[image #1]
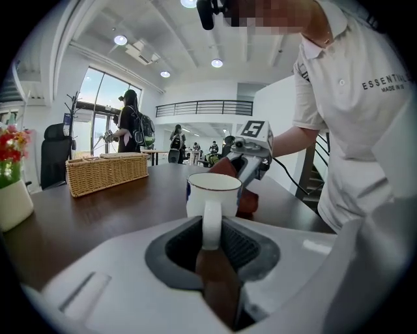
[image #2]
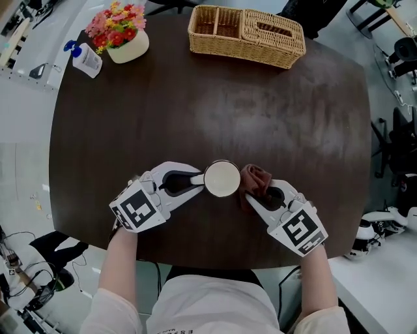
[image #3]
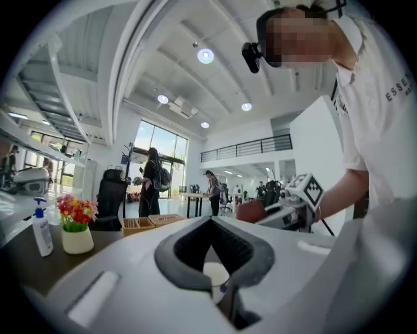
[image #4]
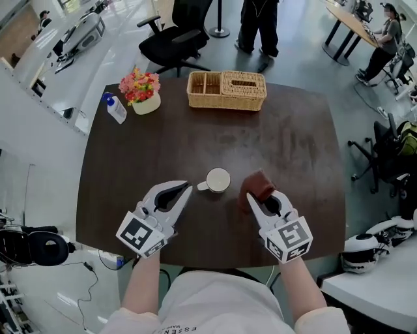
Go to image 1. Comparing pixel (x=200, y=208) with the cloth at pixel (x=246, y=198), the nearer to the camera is pixel (x=200, y=208).
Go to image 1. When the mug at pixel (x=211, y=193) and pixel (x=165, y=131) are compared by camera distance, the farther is pixel (x=165, y=131).
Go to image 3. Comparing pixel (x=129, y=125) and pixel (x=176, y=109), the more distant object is pixel (x=176, y=109).
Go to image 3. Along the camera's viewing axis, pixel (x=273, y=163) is 172 inches out.
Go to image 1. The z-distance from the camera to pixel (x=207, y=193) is 4 inches.
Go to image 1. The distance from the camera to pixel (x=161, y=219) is 7 inches.
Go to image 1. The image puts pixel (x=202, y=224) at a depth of 4 inches.
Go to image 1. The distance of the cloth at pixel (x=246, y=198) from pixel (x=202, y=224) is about 5 inches.
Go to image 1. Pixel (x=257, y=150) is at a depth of 9 inches.
